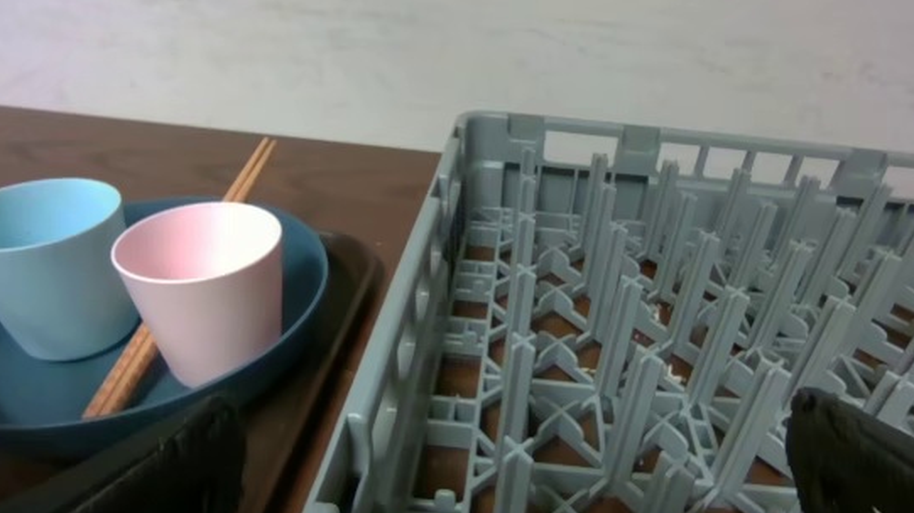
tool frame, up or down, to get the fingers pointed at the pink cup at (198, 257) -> down
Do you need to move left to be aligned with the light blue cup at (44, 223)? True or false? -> true
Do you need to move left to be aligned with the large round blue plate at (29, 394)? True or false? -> true
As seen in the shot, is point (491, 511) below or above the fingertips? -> below
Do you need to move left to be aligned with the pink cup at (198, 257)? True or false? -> true
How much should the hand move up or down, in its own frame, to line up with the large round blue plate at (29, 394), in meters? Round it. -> down: 0.12
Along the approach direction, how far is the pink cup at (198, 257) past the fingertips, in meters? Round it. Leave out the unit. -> 0.20
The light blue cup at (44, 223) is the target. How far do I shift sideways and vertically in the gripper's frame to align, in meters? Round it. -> left: 0.26, then down: 0.05
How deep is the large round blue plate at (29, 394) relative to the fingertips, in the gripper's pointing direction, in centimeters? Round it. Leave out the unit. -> 15
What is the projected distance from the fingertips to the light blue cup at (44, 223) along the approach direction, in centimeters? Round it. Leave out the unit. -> 21
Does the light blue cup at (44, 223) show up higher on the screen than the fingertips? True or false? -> true
